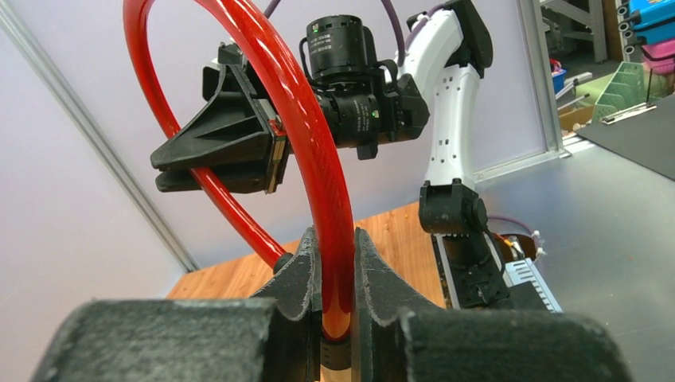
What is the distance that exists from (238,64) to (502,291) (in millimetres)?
440

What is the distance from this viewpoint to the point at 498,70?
2.322 ft

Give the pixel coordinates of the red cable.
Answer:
(314, 119)

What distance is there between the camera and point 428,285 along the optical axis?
557 millimetres

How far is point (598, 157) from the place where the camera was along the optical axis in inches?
26.30

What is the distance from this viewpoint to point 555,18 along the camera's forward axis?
10.882 ft

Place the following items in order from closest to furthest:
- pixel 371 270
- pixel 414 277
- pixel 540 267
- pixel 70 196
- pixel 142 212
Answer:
pixel 371 270
pixel 540 267
pixel 414 277
pixel 70 196
pixel 142 212

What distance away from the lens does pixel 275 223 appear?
92.3 cm

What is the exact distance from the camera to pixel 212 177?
23.7 cm

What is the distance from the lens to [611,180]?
0.594 m

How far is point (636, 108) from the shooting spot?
760 mm

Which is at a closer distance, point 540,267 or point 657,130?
point 540,267

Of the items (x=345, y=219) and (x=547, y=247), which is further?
(x=547, y=247)

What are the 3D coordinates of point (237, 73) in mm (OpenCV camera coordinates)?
(-89, -102, 288)

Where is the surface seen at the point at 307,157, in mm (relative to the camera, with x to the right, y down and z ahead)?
(-11, -11, 107)

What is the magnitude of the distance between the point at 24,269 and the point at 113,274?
0.579 ft

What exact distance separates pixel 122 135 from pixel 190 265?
40.2cm
